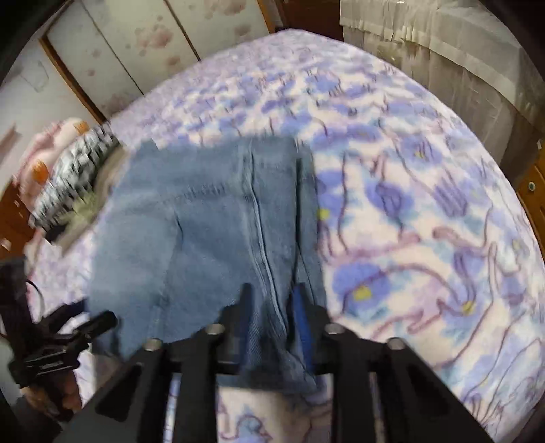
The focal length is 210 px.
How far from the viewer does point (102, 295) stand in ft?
0.54

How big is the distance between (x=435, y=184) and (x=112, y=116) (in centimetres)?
279.2

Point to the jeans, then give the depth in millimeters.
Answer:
[204,222], 186 millimeters

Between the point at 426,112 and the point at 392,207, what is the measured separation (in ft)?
0.63

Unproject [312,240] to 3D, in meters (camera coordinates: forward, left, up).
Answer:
(0.171, -0.033, -0.005)

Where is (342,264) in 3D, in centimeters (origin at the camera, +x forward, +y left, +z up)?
(16.1, -5.6, -2.4)

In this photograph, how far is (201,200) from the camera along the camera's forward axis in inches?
7.73

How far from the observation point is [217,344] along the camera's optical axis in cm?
6.9

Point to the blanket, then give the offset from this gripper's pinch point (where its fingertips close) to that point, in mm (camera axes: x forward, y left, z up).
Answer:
[408, 204], offset (30, -121, 63)

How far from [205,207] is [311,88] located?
28.5 centimetres

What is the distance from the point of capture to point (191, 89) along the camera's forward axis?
56.5cm

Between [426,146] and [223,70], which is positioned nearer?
[426,146]

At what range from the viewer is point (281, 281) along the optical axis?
14.3 cm

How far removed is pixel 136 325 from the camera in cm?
14.7

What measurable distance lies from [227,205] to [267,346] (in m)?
0.12

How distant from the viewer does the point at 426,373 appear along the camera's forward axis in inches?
1.70

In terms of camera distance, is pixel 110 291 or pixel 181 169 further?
pixel 181 169

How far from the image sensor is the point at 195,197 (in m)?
0.20

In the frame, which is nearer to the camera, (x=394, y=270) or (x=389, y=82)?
(x=394, y=270)
